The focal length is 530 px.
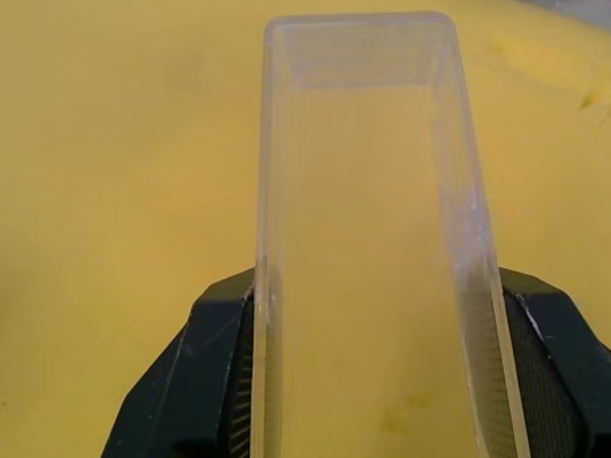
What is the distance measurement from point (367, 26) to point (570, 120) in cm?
10.2

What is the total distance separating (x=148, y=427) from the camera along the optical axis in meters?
0.06

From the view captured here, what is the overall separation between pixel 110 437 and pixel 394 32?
9.8cm

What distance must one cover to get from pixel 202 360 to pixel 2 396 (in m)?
0.09

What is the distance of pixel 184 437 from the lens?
0.06m

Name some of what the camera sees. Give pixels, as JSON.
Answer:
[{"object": "transparent rectangular cover", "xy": [375, 284]}]

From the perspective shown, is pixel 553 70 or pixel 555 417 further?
pixel 553 70

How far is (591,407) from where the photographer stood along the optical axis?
6.0cm

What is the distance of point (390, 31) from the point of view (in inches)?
4.64

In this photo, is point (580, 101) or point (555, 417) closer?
point (555, 417)

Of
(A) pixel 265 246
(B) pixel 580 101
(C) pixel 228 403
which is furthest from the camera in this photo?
(B) pixel 580 101

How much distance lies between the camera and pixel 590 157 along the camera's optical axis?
174mm

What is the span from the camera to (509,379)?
74 millimetres

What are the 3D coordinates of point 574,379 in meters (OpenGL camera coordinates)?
(0.033, -0.019, -0.064)

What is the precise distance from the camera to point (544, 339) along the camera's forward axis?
0.07 meters

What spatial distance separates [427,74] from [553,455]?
0.295 feet

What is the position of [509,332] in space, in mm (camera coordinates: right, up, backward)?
(31, -16, -79)

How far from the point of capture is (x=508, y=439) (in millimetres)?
72
